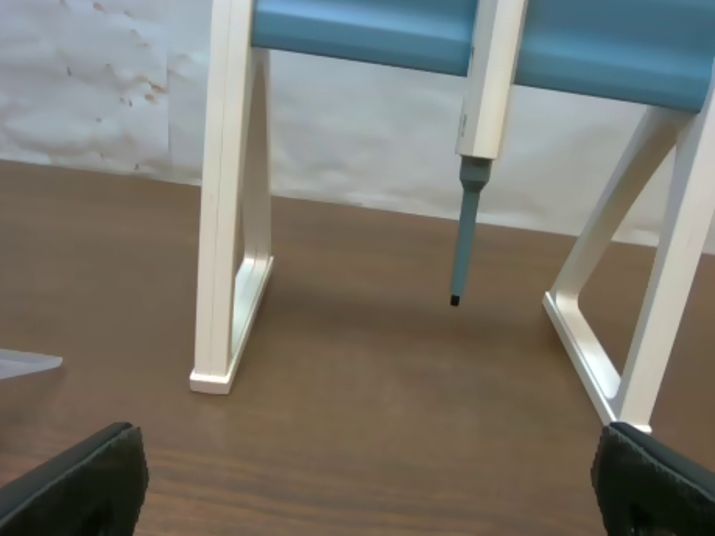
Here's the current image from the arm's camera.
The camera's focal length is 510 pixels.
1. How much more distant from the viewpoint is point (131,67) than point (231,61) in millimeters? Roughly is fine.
281 millimeters
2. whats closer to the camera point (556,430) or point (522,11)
point (522,11)
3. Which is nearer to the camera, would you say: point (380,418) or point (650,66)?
point (650,66)
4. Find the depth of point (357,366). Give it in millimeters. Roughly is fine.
379 millimeters
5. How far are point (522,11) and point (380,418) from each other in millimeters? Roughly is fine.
258 millimeters
